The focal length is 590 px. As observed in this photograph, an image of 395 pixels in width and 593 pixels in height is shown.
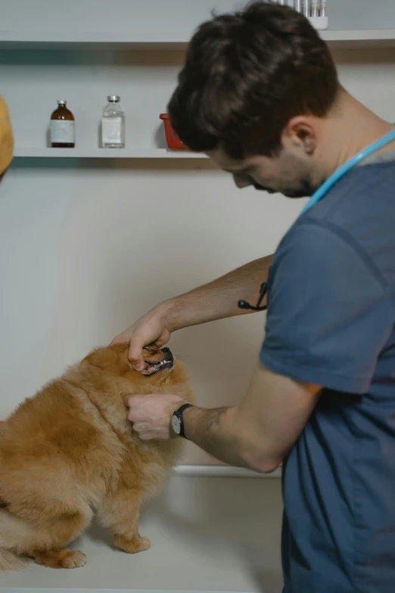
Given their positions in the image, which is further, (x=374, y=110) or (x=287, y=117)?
(x=374, y=110)

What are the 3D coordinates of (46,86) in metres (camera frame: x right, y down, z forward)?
(-0.47, -0.65, 1.82)

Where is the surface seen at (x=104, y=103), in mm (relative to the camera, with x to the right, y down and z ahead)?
(-291, -600, 1829)

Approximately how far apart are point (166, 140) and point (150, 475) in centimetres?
99

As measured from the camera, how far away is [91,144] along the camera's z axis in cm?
185

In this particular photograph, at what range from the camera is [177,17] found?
1781 millimetres

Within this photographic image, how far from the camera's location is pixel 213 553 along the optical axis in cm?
139

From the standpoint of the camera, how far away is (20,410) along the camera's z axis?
55.7 inches

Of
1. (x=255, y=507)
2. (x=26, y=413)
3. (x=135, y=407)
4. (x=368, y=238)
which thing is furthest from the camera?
(x=255, y=507)

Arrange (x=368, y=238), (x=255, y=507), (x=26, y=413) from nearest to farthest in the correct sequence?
(x=368, y=238) < (x=26, y=413) < (x=255, y=507)

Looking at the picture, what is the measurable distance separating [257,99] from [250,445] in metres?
0.48

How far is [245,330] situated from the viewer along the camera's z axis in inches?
76.2

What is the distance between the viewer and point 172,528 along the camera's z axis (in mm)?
1534

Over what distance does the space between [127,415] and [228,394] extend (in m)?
0.72

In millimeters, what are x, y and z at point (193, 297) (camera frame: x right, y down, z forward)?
(-10, 2, 1346)

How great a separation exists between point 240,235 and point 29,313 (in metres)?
0.74

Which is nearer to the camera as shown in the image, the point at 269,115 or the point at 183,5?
the point at 269,115

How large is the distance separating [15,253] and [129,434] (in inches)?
32.6

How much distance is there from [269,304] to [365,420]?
21 centimetres

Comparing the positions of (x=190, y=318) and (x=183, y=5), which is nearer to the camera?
(x=190, y=318)

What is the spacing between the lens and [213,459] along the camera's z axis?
6.39ft

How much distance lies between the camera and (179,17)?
178 centimetres

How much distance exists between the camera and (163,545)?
1440 millimetres
